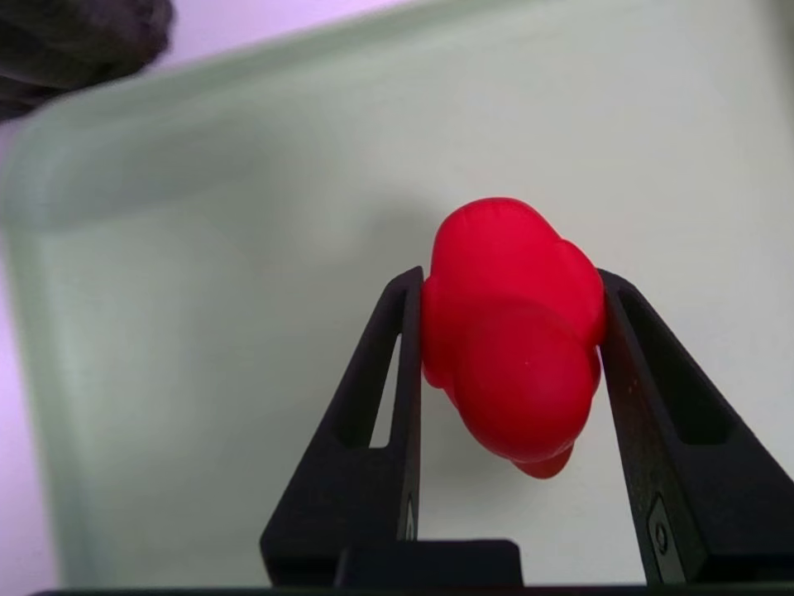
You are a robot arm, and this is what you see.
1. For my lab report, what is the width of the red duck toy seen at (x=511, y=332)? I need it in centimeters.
Approximately 4.2 centimeters.
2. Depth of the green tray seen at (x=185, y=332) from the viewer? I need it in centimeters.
Approximately 18.5 centimeters.
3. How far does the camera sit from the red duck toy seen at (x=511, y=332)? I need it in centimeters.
Approximately 10.8 centimeters.
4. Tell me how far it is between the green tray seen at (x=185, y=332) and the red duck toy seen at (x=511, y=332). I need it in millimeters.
Approximately 132 millimeters.
